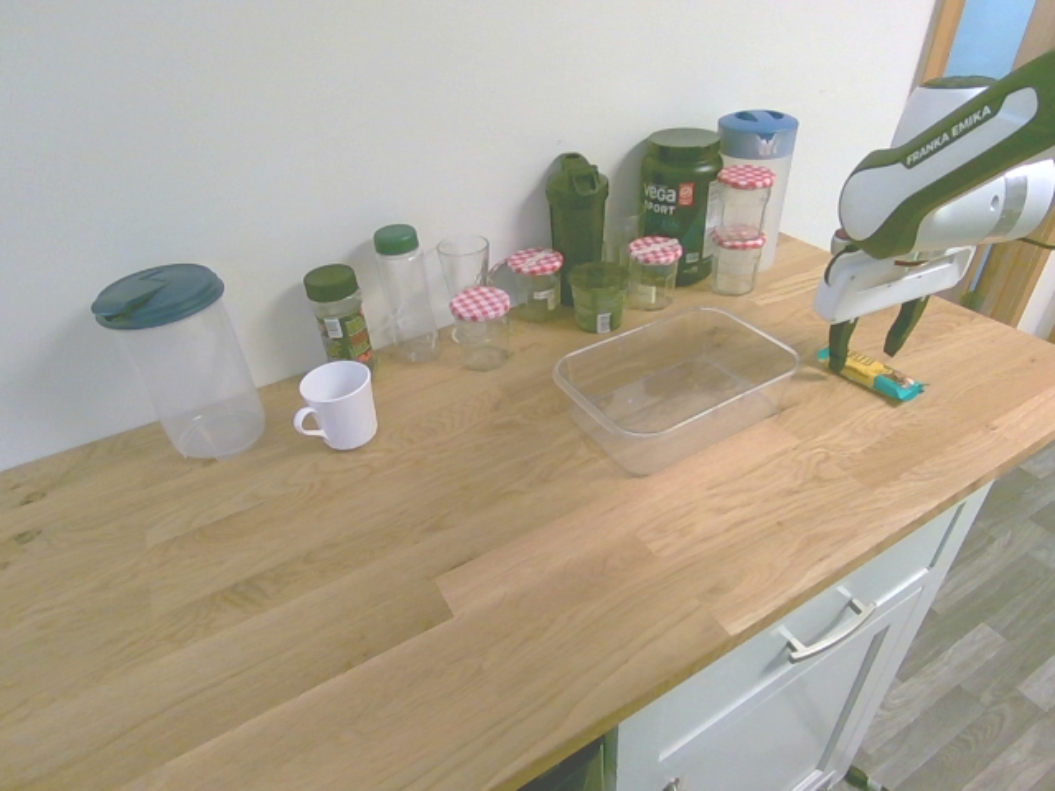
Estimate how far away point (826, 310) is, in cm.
74.5
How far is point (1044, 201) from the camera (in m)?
0.57
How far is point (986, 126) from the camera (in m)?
0.47
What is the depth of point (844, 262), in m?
0.72
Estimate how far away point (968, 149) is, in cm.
48.4
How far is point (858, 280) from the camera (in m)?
0.72
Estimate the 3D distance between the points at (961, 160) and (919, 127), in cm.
17.3
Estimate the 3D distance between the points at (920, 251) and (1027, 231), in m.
0.09
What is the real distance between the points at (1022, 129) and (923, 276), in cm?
34.4
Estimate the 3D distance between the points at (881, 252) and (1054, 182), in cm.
14.6
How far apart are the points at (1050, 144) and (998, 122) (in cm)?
3.8
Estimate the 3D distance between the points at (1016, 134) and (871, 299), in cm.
31.9
